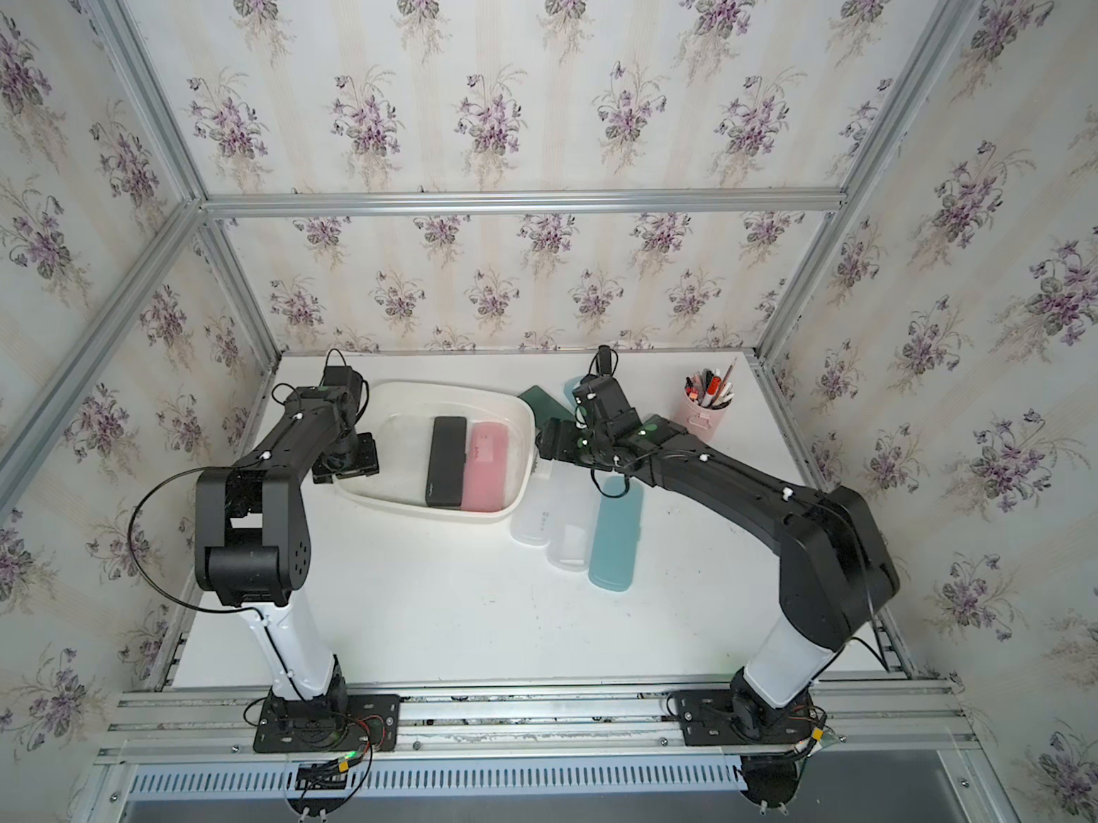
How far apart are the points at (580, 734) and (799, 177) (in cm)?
101.9
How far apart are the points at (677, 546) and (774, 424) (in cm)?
39.6
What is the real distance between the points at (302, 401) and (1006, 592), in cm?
98.4
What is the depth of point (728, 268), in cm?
111.1
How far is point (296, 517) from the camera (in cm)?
51.6
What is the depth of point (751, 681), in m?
0.647
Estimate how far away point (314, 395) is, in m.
0.697
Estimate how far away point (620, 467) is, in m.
0.664
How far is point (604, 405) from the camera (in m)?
0.692
